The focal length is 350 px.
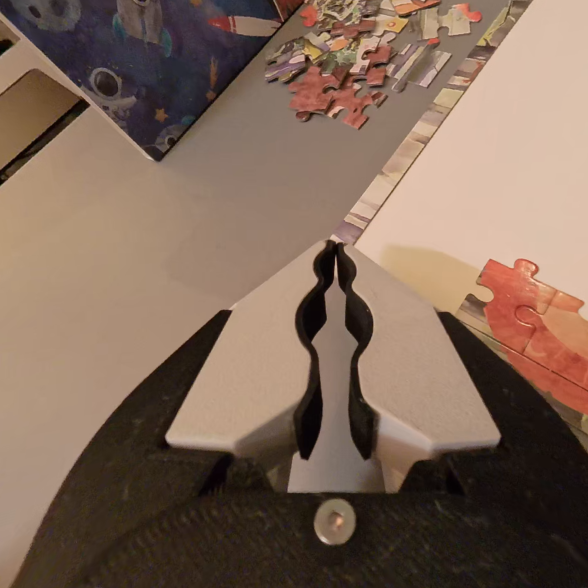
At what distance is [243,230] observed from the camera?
211mm

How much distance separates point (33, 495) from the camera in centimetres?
19.2

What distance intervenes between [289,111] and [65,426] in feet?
0.74

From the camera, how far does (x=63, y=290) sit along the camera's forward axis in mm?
239

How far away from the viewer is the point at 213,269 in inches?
8.17

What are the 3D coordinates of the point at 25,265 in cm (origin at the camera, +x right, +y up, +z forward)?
(-17.4, 2.1, 25.8)

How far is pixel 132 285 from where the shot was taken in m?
0.22

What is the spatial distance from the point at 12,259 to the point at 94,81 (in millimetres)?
133

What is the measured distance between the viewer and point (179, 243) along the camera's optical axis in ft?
0.73

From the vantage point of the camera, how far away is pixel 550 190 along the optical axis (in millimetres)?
156

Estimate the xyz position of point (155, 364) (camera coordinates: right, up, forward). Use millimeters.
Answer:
(-70, -36, 197)

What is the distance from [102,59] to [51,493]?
230mm

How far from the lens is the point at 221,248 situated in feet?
0.69

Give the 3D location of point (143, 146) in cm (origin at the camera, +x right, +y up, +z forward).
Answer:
(-9.8, 9.9, 24.5)

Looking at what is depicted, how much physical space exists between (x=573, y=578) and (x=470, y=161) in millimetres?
184

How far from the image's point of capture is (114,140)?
282 millimetres
